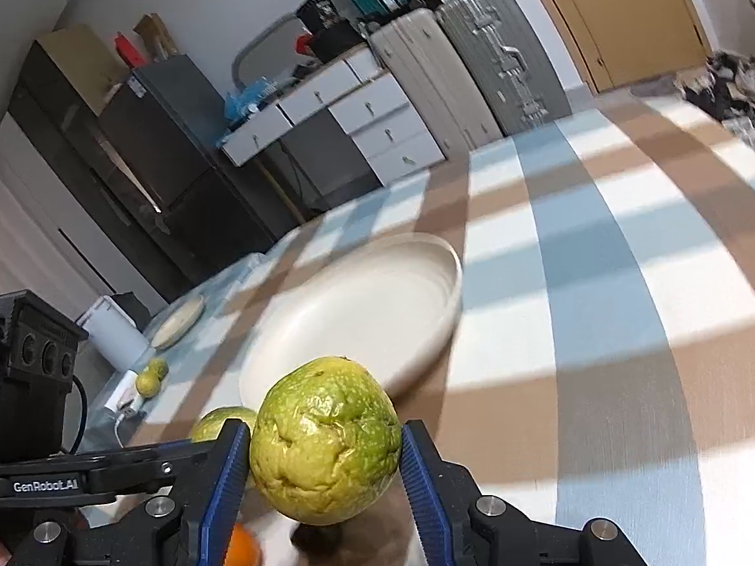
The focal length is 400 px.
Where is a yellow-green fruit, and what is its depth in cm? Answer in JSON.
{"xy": [328, 434], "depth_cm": 10.5}
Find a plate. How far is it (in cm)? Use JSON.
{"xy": [385, 305], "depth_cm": 32.4}
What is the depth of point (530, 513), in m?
0.139
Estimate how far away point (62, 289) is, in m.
2.962
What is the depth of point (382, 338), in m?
0.295
